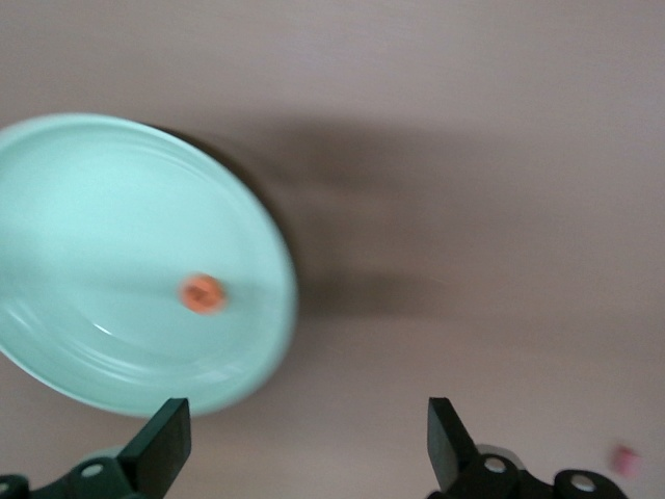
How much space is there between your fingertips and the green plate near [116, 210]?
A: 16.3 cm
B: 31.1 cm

A

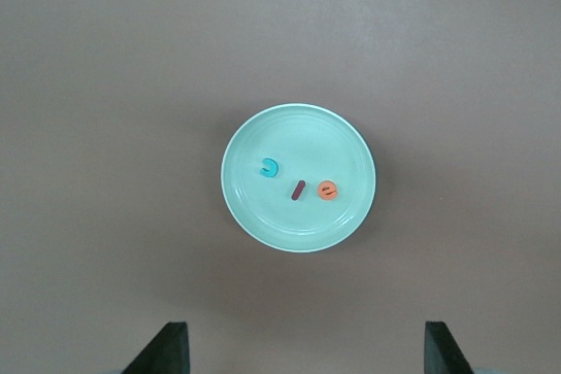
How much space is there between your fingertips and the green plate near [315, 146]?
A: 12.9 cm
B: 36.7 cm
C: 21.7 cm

B

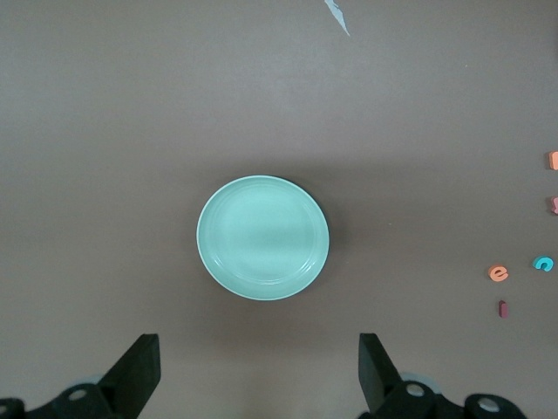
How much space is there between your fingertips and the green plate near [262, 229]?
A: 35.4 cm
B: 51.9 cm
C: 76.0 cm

A

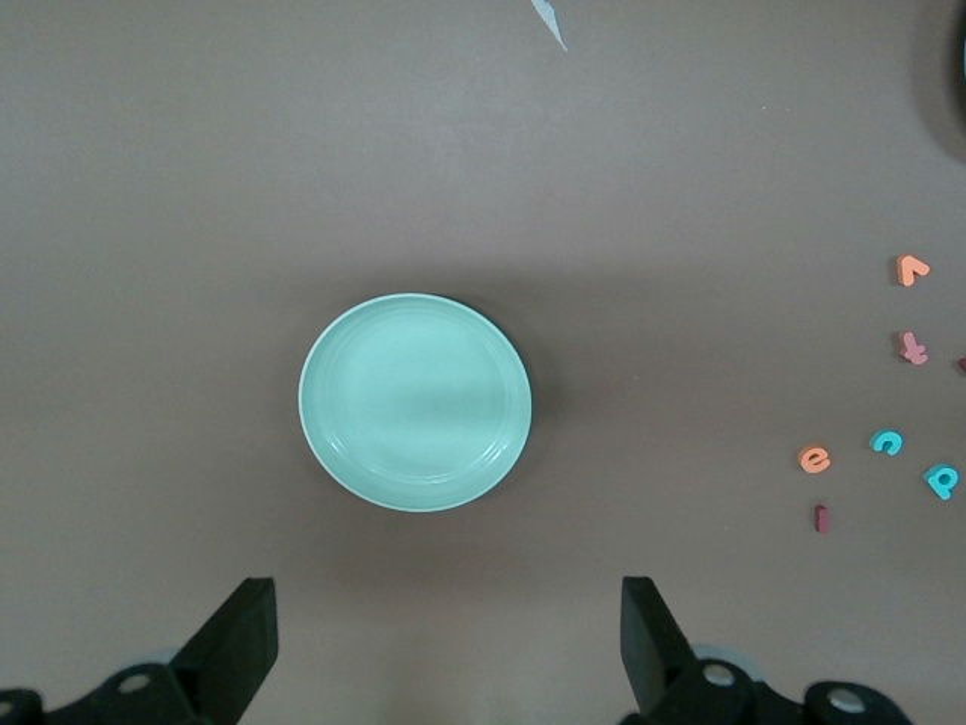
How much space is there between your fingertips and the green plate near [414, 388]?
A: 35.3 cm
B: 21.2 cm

A

